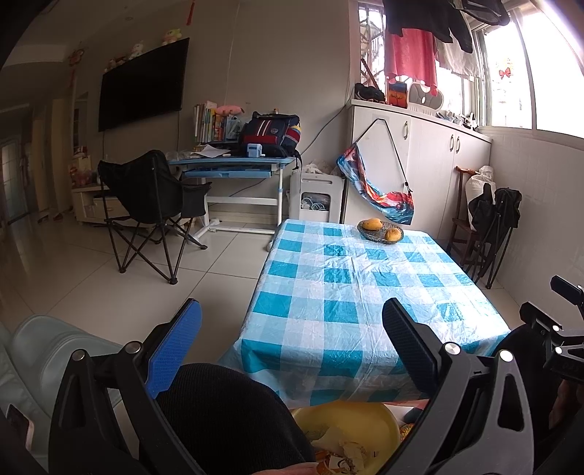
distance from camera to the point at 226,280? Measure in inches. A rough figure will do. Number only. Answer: 44
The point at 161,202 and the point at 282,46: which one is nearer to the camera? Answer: point at 161,202
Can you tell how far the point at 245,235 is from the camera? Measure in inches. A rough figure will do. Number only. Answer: 63
